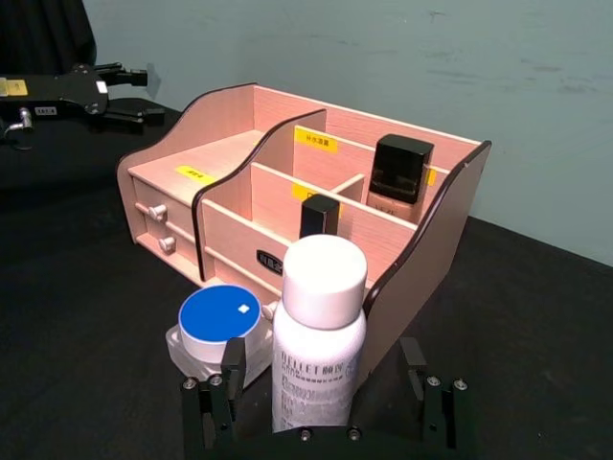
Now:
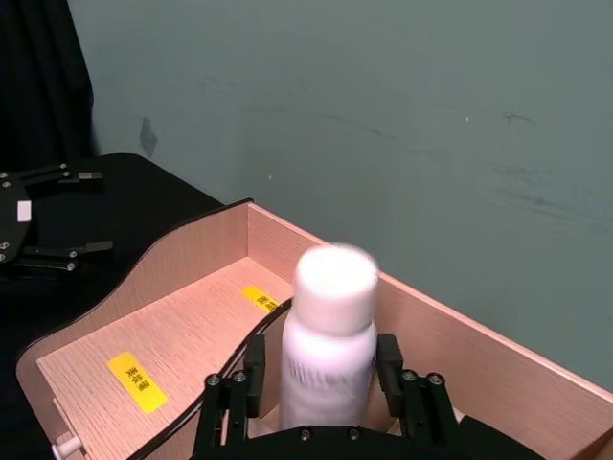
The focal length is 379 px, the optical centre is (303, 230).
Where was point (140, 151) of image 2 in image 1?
[144, 96]
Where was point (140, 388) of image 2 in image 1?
[198, 177]
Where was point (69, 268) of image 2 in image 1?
[139, 121]
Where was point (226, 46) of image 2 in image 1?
out of view
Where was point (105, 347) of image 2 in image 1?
[170, 164]
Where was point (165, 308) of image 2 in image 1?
[203, 149]
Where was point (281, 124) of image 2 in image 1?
[270, 48]
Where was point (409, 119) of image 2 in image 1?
[366, 27]
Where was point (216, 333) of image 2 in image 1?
[241, 159]
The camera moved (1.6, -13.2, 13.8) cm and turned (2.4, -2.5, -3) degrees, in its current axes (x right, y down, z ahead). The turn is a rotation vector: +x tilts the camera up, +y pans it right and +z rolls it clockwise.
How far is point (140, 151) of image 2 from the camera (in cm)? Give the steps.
In image 1: (144, 96)
Lens distortion: small
Without the rotation = (144, 96) rotated by (-2.4, 2.5, 3) degrees = (172, 108)
Parallax in y = 108 - 151 = -43 px
Pixels from centre = 108 - 230 = -122 px
Depth = (focal length * move down - pixels from centre * move ahead) / parallax = (379 * (-13.2) - (-122) * 13.8) / (-43) = (-5002.8 - (-1683.6)) / (-43) = -3319.2 / (-43) = 77.2 cm
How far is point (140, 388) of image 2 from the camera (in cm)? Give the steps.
In image 1: (198, 177)
Lens distortion: small
Without the rotation = (198, 177) rotated by (-2.4, 2.5, 3) degrees = (219, 189)
Parallax in y = 189 - 388 = -199 px
Pixels from centre = 189 - 230 = -41 px
Depth = (focal length * move down - pixels from centre * move ahead) / parallax = (379 * (-13.2) - (-41) * 13.8) / (-199) = (-5002.8 - (-565.8)) / (-199) = -4437 / (-199) = 22.3 cm
